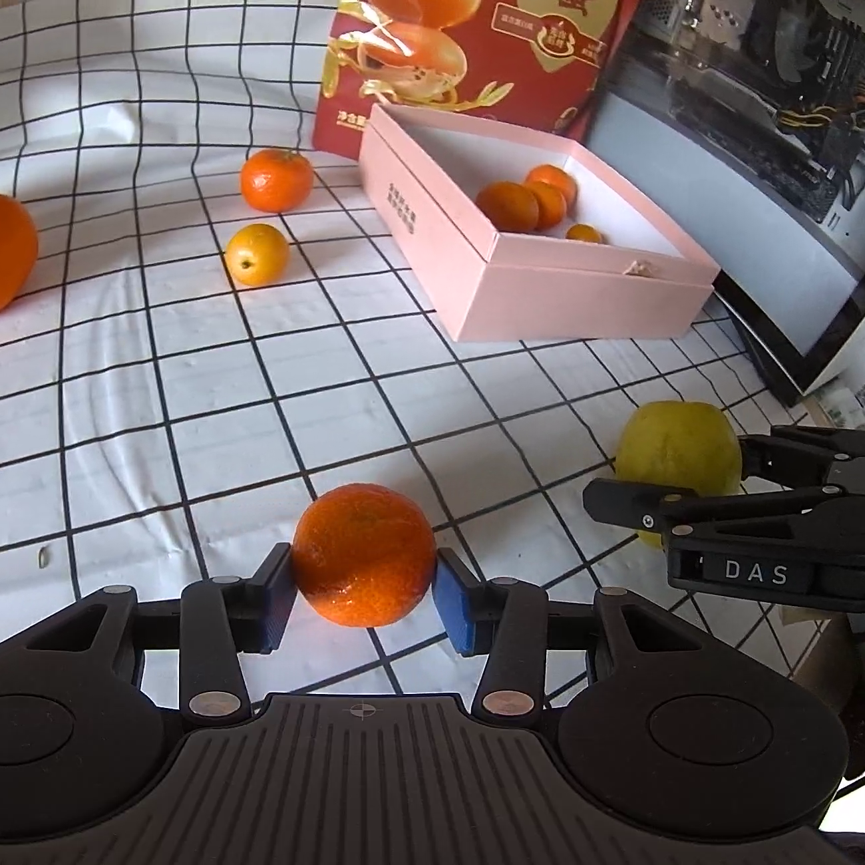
Estimate depth: the checked cloth. (Unit: millimetres) Format: JSON
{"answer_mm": 192}
Taking depth into account, what's the distance between the checked cloth at (94,413) and the tangerine at (363,556)? (Unit: millimetres) Format: JSON
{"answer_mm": 137}
is the tangerine over 90 mm wide
Format: JSON
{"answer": false}
What is the depth value of the tangerine? (Unit: millimetres) Format: JSON
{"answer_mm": 129}
